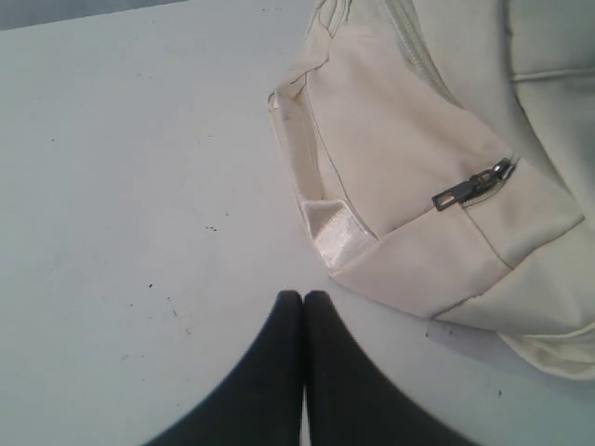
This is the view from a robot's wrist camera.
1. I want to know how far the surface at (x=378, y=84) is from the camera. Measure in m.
0.31m
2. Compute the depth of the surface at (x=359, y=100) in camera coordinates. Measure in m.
0.32m
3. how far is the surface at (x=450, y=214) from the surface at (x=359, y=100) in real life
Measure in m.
0.11m
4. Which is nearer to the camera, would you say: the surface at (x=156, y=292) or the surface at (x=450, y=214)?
the surface at (x=450, y=214)
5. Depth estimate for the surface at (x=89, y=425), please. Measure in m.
0.24m
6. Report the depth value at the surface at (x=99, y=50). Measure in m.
0.58m
